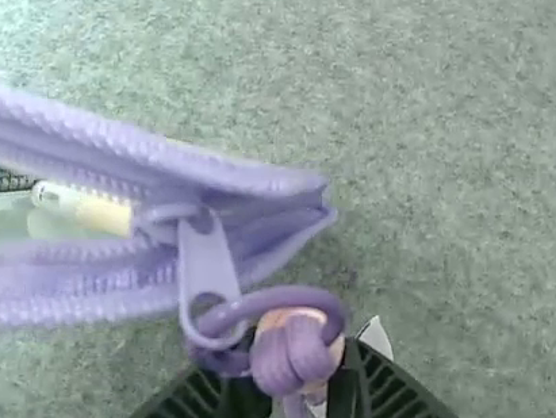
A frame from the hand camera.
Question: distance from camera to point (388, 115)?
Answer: 12.8 in

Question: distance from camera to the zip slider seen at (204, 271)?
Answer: 4.2 in

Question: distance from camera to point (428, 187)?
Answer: 11.9 in

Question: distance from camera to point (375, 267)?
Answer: 11.1 in

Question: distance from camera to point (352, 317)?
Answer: 10.6 in

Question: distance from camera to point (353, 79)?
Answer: 13.3 in

